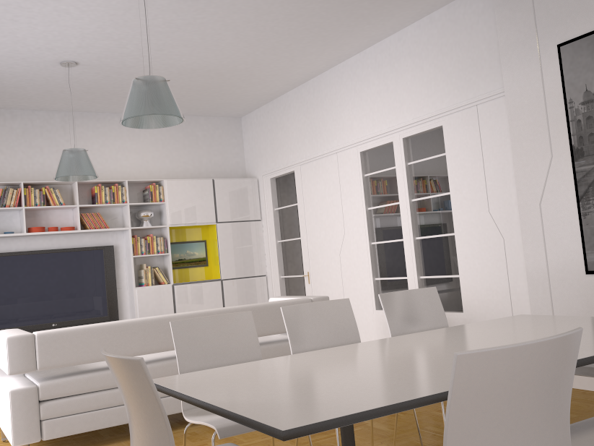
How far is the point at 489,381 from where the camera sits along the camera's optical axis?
1.59m

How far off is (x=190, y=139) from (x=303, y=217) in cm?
228

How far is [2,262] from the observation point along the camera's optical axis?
7.93m

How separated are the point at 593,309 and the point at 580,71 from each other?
178 centimetres

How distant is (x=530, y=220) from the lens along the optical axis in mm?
5326

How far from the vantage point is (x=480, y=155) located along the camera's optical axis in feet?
19.5

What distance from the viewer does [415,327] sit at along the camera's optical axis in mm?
4057

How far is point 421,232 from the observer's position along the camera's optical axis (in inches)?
266

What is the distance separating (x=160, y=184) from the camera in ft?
29.7

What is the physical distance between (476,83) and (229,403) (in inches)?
183

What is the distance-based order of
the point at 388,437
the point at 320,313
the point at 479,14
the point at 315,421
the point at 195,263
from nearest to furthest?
the point at 315,421
the point at 320,313
the point at 388,437
the point at 479,14
the point at 195,263

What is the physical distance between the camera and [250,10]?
19.2 ft

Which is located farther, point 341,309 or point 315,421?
point 341,309

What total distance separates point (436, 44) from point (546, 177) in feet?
6.35

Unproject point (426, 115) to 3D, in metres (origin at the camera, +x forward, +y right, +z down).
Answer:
(6.51, 1.31, -1.09)

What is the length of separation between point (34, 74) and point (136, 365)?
19.5 feet

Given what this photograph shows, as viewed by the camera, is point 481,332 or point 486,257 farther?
point 486,257

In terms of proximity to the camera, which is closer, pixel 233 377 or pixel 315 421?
pixel 315 421

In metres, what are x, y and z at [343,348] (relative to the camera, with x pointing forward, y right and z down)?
(3.23, 0.23, 0.63)

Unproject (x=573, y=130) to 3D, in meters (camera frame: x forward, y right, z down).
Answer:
(4.93, 2.10, -0.70)

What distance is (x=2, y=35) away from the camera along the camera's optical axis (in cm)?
584

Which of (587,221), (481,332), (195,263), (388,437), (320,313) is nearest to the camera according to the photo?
(481,332)

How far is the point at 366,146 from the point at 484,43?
1946 mm
